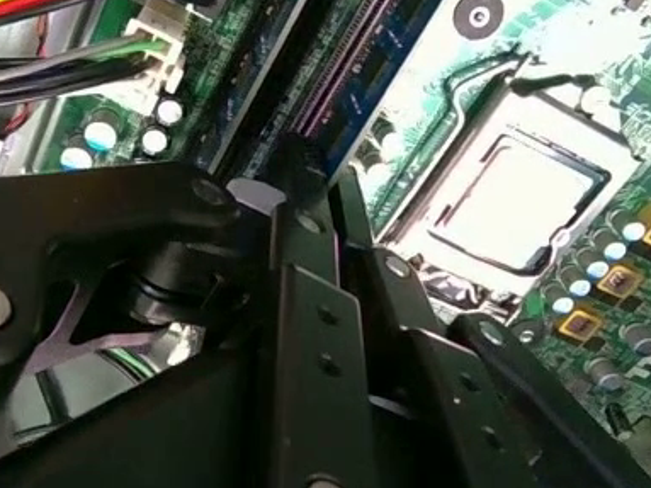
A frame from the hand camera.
depth gap the spot at pixel (x=639, y=359) vs the spot at pixel (x=320, y=85): 0.071 metres.
distance the spot at pixel (x=322, y=344) to the spot at pixel (x=476, y=436): 0.022 metres.
farther of the spot at pixel (x=322, y=344) and the spot at pixel (x=293, y=55): The spot at pixel (x=293, y=55).
the spot at pixel (x=215, y=439) distance from viewpoint: 0.075 metres.
the spot at pixel (x=577, y=7) or the spot at pixel (x=476, y=436) in front: The spot at pixel (x=476, y=436).
3D dist the spot at pixel (x=215, y=439) to the spot at pixel (x=577, y=7): 0.138 metres.
Euclidean the spot at pixel (x=639, y=359)–the spot at pixel (x=293, y=55): 0.158 metres.
